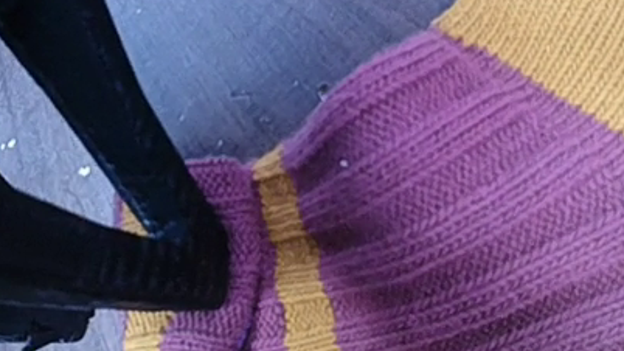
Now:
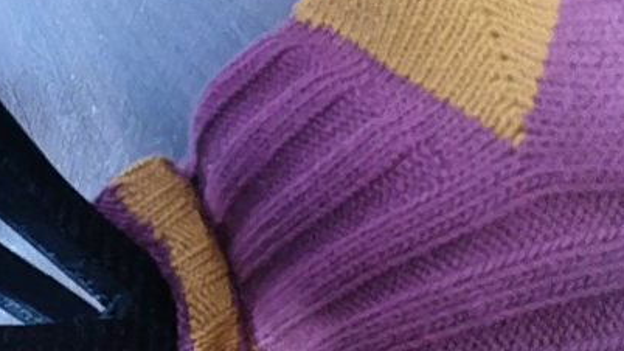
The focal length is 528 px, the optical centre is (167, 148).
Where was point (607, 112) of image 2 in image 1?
out of view
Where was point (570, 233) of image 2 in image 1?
out of view
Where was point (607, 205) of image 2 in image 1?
out of view
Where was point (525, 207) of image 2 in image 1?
out of view
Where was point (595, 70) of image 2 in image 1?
out of view
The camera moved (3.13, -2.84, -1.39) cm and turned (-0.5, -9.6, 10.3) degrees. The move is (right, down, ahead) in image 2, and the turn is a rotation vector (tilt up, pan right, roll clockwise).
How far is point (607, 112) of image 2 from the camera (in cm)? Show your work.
Match in image 1: out of view, so can't triangulate
Estimated depth ~ 4.0 cm
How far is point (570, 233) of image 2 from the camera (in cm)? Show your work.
Match in image 1: out of view, so can't triangulate
Estimated depth ~ 4.4 cm
